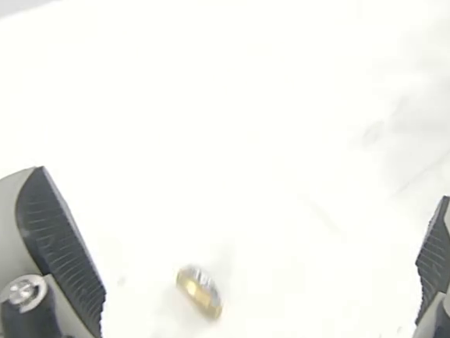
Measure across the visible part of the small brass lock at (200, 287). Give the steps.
Physical span ≈ 5.0 cm
Opposite edges: (181, 267), (222, 310)
Span in pixels = √((222 − 181)² + (310 − 267)²) = 59 px
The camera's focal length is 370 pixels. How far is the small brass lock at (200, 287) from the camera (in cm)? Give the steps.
Distance from the camera = focal length × physical span ÷ span in pixels = 370 × 5.0 ÷ 59 = 31.4 cm
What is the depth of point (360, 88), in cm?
47.5
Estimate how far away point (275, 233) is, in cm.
36.0
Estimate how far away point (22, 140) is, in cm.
35.2
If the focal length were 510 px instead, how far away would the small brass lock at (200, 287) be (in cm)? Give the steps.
Distance from the camera = focal length × physical span ÷ span in pixels = 510 × 5.0 ÷ 59 = 43.2 cm
